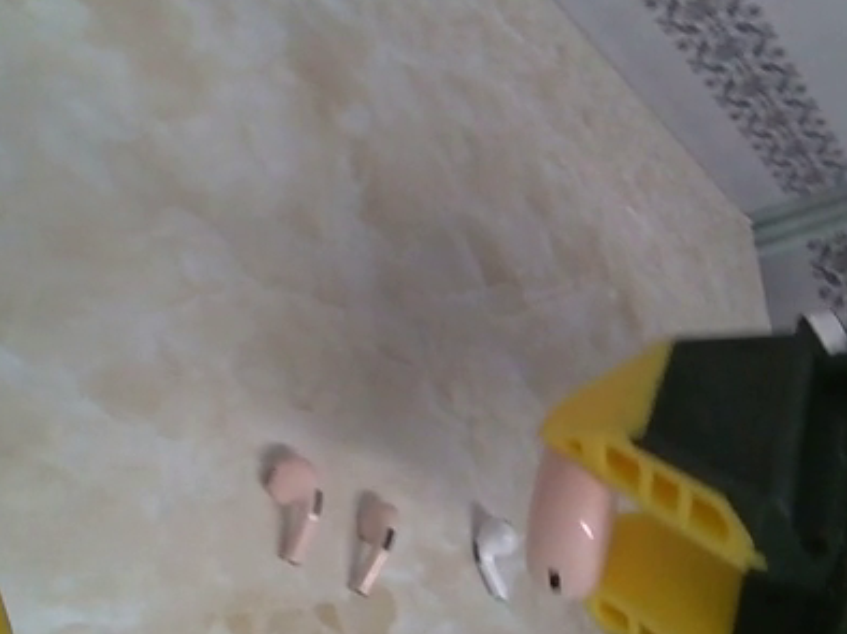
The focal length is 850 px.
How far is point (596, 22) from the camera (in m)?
0.666
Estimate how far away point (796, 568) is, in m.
0.180
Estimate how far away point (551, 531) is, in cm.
21.7
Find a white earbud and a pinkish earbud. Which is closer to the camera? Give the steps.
White earbud: at (495, 540), depth ~ 34.5 cm
Pinkish earbud: at (377, 529), depth ~ 29.4 cm
Depths: 29.4 < 34.5
Closer to the camera: pinkish earbud
